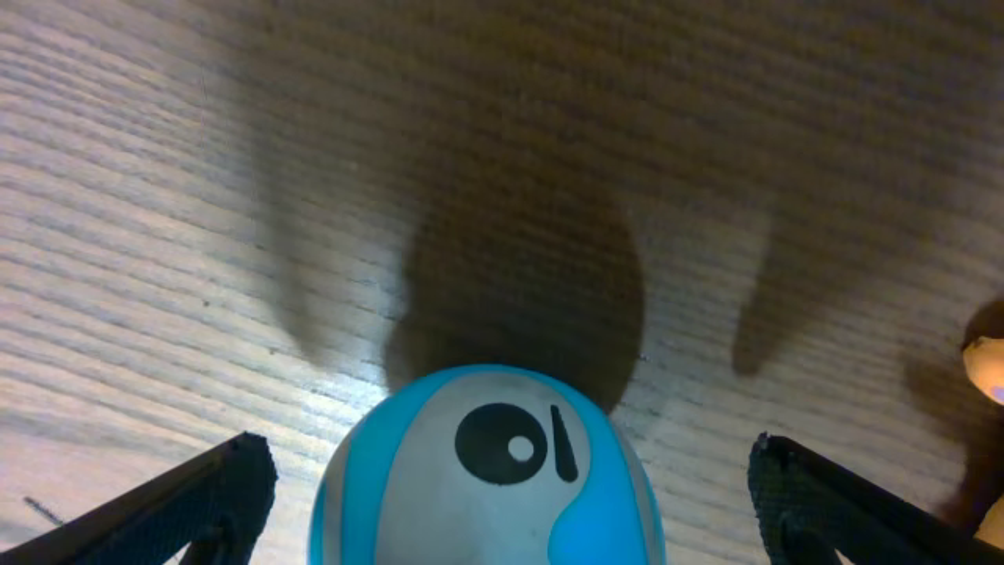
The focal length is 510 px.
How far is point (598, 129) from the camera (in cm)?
8.8
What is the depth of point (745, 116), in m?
0.086
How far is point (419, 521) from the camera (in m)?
0.070
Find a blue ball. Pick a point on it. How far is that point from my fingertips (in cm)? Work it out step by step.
Where the fingertips would meet: pixel (501, 463), depth ≈ 9.5 cm
Blue ball: pixel (487, 473), depth ≈ 7.4 cm
Ahead = object depth - fingertip depth = 7.4 - 9.5 = -2.1 cm
Right of the fingertips ≈ -0.2 cm
Down from the fingertips ≈ -0.6 cm
Straight-line distance = √(ahead² + right² + down²) = √((-2.1)² + (-0.2)² + (-0.6)²) = 2.2 cm
